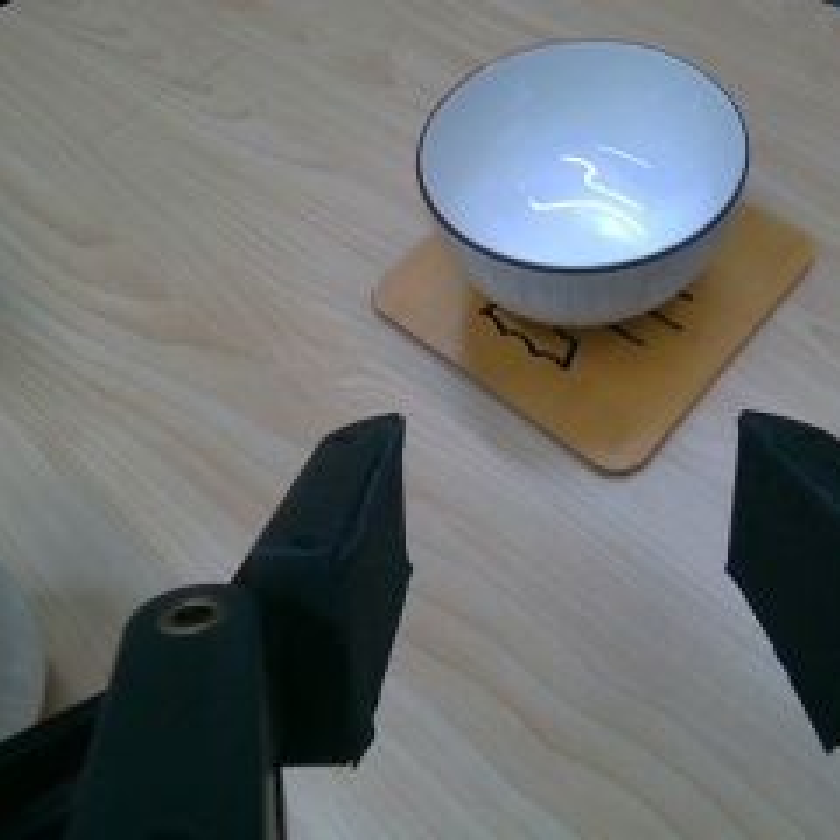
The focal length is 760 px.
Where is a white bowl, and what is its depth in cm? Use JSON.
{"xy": [586, 141], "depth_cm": 28.2}
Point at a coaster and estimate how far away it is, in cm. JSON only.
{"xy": [607, 383], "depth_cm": 29.6}
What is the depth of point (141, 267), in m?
0.353
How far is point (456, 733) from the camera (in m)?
0.246
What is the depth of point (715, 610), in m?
0.257
